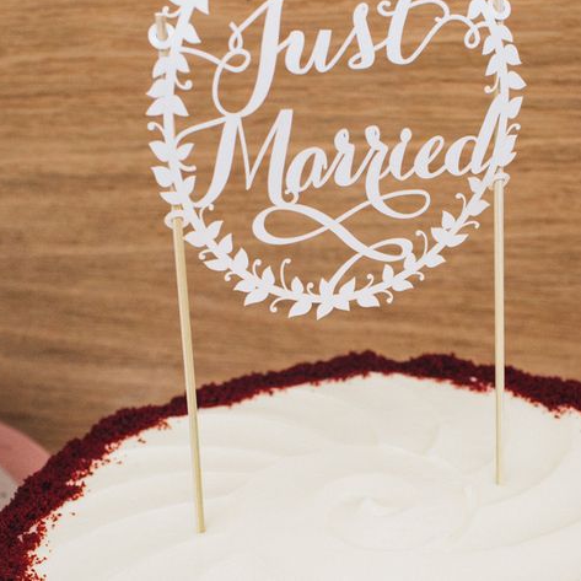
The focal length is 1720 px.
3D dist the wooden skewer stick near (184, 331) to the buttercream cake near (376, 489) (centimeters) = 7.7
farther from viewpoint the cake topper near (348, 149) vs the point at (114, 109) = point at (114, 109)
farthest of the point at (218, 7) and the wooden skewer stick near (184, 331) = point at (218, 7)
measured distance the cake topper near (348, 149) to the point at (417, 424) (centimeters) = 9.9
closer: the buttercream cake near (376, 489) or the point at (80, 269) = buttercream cake near (376, 489)
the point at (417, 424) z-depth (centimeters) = 54.4
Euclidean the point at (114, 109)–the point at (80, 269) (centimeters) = 6.6
